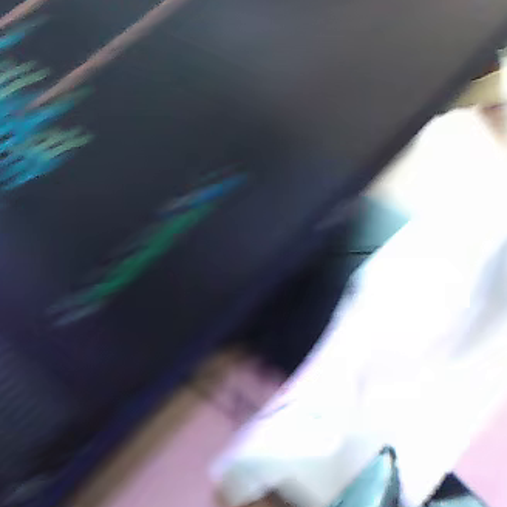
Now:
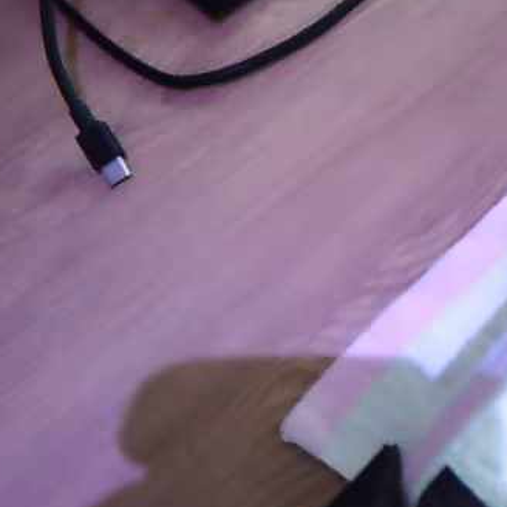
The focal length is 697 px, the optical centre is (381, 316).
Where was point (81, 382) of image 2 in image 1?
out of view
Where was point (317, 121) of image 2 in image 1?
hidden
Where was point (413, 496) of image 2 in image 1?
on the gripper
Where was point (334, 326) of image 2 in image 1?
out of view
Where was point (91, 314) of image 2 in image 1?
out of view
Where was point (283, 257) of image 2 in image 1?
out of view
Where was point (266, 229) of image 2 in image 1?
out of view
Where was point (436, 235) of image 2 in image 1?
out of view
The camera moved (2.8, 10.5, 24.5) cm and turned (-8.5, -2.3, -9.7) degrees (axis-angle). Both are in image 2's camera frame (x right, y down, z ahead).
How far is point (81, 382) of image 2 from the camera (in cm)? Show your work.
In image 1: out of view, so can't triangulate
Depth by eye: about 20.9 cm
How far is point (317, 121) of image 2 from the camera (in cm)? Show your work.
In image 1: hidden, so can't triangulate
Depth by eye: about 24.2 cm
